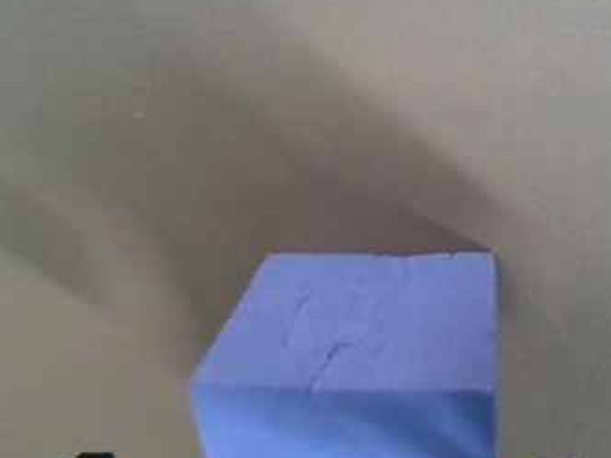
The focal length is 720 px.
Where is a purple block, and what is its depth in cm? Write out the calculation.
Location: (345, 382)
Edges: (201, 434), (495, 431)
Apparent span = √((495 - 201)² + (434 - 431)²) = 294 px
Real span ≈ 5.9 cm
Distance = focal length · real span / apparent span = 720 · 5.9 / 294 = 14.4 cm
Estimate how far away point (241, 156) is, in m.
0.185
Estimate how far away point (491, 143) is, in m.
0.174
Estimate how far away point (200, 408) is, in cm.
14.4
